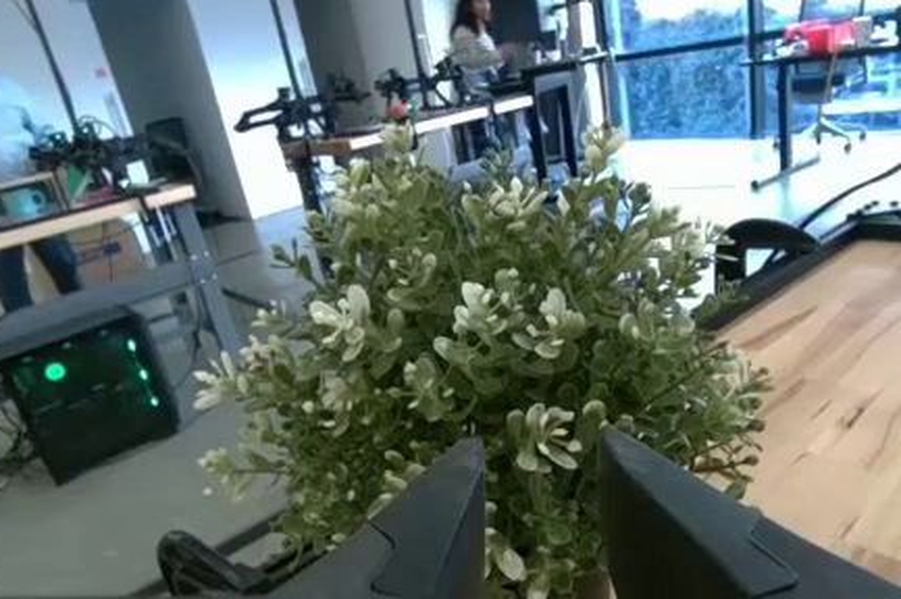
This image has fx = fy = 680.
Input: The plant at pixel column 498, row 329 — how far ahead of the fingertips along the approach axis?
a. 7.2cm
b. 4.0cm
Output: a
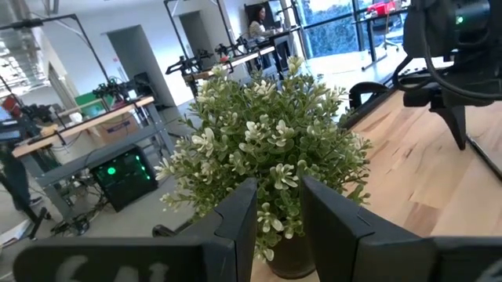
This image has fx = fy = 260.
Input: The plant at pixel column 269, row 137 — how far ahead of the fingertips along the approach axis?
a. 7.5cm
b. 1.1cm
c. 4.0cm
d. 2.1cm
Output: a
